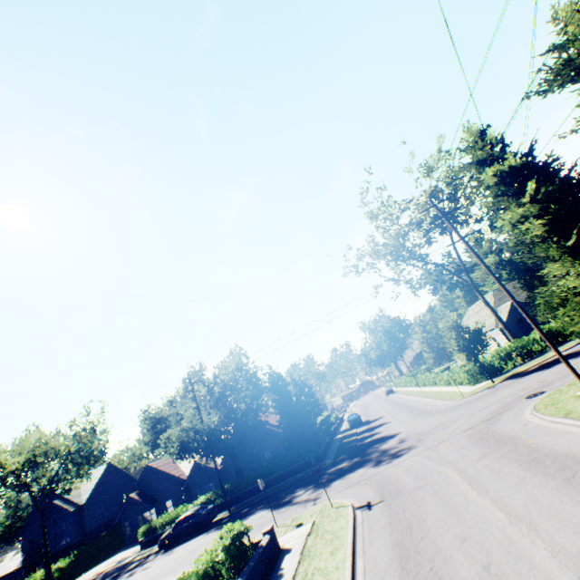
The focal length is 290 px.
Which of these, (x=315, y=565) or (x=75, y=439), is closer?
(x=315, y=565)

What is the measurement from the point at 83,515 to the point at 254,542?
1711 inches

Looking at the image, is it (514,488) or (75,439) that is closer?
(514,488)

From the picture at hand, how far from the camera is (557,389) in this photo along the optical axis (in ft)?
47.3

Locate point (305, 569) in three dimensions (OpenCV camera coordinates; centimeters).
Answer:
(52, 912, 946)

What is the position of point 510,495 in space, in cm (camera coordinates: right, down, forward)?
(620, 577, 815)

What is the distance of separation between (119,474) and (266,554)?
163 feet

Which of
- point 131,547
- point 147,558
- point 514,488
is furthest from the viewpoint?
point 131,547

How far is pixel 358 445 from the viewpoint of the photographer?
26.3m

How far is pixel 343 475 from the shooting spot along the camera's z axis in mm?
18812

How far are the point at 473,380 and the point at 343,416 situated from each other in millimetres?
45563

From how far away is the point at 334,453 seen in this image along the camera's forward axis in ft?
90.0

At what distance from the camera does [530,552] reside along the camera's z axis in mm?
5973

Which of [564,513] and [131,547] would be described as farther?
[131,547]

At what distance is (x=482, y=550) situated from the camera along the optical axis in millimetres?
6664

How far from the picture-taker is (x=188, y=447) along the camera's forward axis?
28219 millimetres

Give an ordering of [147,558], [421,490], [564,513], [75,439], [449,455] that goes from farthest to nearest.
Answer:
[75,439] > [147,558] > [449,455] > [421,490] > [564,513]

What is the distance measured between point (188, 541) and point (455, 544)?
22944 millimetres

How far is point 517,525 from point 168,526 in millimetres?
33317

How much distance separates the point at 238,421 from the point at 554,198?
96.0ft

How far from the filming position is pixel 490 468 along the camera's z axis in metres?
10.2

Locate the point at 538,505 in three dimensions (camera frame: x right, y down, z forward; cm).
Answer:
(618, 535, 721)

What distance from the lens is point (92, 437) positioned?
127ft
